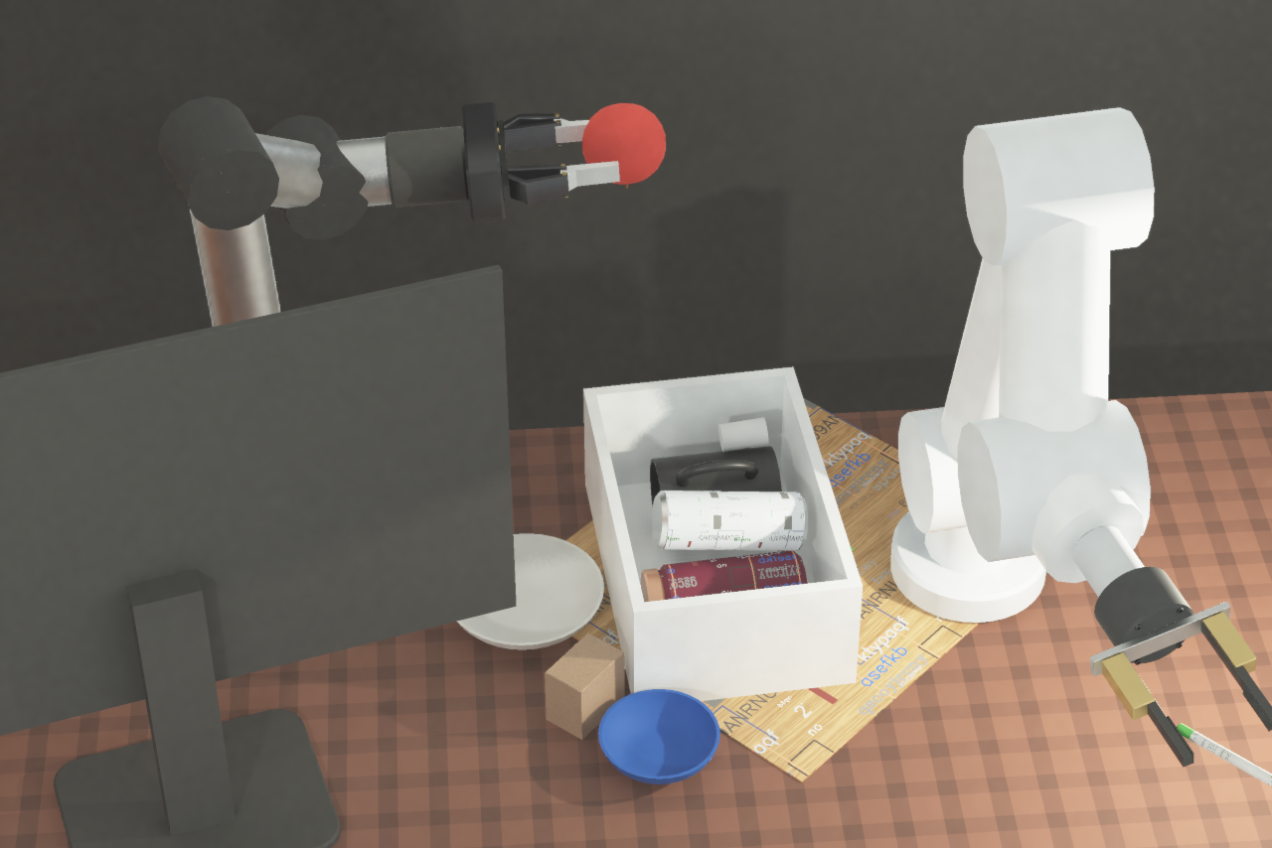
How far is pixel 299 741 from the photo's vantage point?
7.945ft

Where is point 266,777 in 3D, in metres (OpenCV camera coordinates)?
(-0.317, 0.303, 2.390)

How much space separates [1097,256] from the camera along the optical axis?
7.028 ft

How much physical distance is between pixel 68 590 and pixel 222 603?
12.8 centimetres

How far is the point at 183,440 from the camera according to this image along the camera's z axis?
211.1 centimetres

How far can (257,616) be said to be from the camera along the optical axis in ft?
7.390

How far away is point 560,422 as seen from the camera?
3205 mm

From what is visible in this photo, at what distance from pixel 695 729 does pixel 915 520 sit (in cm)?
28.4

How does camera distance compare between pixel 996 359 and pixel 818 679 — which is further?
pixel 818 679

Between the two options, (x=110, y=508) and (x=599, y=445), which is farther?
(x=599, y=445)

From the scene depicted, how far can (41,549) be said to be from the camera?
6.991 ft

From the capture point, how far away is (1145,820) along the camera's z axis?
7.756ft

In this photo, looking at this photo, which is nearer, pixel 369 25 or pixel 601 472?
pixel 601 472

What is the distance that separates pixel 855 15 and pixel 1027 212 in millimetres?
796

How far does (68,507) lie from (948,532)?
819 mm

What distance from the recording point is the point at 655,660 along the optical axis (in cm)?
242.5

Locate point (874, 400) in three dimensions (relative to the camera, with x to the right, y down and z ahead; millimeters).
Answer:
(275, -27, 3219)
